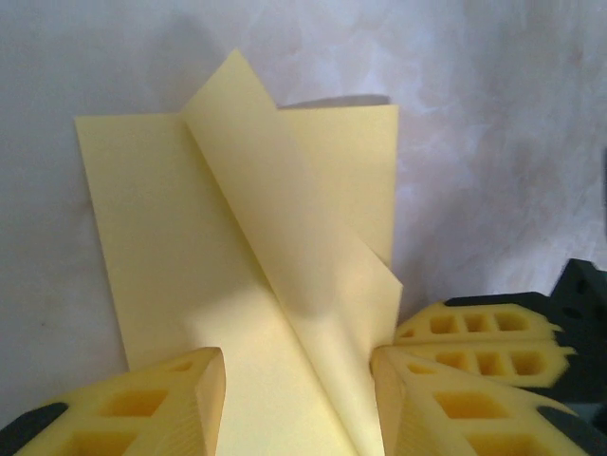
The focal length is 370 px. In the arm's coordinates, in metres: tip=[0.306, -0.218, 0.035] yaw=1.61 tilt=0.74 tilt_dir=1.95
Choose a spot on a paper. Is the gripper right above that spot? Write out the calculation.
Paper: at (285, 237)
Going straight down, the gripper lands at: (251, 334)
Gap right in the image ≈ 0.006 m
Gap up in the image ≈ 0.030 m
Image right, in the arm's axes = (cos(yaw), sin(yaw)) = (cos(1.61), sin(1.61)) = (-0.039, 0.999)
Image up, in the arm's axes = (-sin(yaw), cos(yaw)) = (-0.999, -0.039)
Move = gap right × image right + gap up × image up = 0.006 × (-0.039, 0.999) + 0.030 × (-0.999, -0.039) = (-0.030, 0.005) m
Goal = tip + move = (0.306, -0.218) + (-0.030, 0.005) = (0.276, -0.213) m
Distance to move = √((-0.030)² + 0.005²) = 0.030 m
Lined up (within 0.02 m)? 0.030 ≥ 0.02, so no
